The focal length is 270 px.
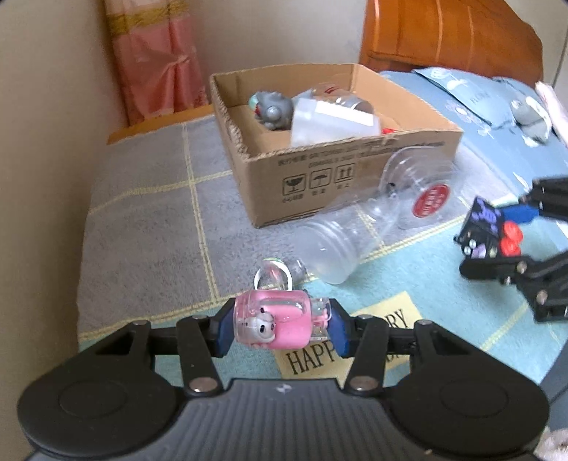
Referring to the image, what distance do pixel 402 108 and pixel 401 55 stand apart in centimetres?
82.5

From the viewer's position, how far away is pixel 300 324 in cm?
12.7

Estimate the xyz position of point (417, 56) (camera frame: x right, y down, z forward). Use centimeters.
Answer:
(56.4, -74.3, 87.9)

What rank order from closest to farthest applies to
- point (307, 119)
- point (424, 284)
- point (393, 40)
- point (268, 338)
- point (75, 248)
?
1. point (268, 338)
2. point (424, 284)
3. point (307, 119)
4. point (75, 248)
5. point (393, 40)

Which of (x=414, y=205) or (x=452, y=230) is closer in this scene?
(x=414, y=205)

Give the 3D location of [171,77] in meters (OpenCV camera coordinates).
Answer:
(-0.301, -0.415, 0.607)

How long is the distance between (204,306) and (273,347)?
0.088m

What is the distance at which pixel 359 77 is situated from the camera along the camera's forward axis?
15.52 inches

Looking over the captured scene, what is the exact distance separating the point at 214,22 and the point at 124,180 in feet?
2.767

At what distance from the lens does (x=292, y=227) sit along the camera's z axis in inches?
9.67

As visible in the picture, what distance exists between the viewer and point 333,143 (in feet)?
0.656

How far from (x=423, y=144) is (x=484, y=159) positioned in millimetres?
524

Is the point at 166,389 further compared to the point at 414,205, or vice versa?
the point at 414,205

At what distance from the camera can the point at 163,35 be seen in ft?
1.655

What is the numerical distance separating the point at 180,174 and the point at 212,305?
0.167 metres

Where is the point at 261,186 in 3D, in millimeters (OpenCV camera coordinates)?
(-17, -34, 206)

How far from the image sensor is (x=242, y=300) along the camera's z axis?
0.435 ft

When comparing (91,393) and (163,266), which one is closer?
(91,393)

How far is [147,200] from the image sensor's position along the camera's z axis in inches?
10.35

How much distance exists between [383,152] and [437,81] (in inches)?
37.32

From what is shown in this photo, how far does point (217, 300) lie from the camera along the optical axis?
20.0 cm

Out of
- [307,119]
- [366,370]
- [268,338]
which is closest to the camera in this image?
[366,370]

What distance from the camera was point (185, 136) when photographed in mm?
344
